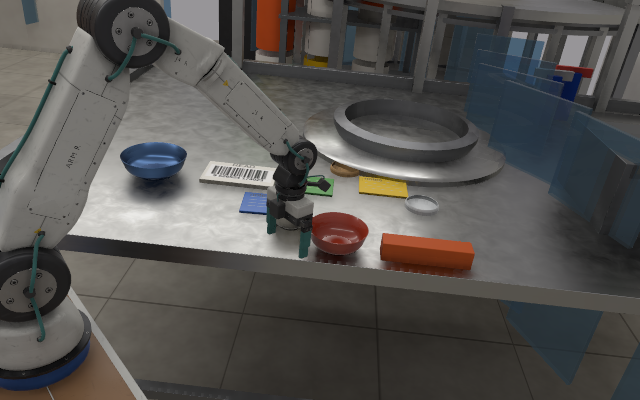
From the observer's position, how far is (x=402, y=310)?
2.42 metres

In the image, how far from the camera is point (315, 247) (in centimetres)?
129.2

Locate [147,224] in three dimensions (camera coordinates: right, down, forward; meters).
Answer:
(-0.437, 0.062, 1.317)

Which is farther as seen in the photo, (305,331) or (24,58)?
(24,58)

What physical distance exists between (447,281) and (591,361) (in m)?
1.41

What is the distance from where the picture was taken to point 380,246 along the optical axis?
129.8 cm

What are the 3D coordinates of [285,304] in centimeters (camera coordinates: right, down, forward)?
(-15.8, 48.0, 238.6)

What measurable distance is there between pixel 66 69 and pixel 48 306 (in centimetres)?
37.9

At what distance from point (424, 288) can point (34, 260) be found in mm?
836

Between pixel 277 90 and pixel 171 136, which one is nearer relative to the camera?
pixel 171 136

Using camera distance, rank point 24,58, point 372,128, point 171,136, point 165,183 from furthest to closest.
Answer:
point 24,58, point 372,128, point 171,136, point 165,183

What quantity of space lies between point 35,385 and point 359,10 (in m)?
3.09

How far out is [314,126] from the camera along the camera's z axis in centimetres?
195.8

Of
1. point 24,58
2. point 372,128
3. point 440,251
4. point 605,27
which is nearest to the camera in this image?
point 440,251

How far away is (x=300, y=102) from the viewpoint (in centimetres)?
228.3

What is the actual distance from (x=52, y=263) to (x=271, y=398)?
102.3cm

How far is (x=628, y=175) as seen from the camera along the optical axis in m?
1.39

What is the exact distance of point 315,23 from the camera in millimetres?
3421

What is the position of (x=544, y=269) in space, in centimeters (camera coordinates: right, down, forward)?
(56.0, 17.3, 129.5)

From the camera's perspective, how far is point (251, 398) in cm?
164.2

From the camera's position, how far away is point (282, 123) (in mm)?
1014

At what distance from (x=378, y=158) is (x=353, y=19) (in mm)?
1965

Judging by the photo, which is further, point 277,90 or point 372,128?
point 277,90
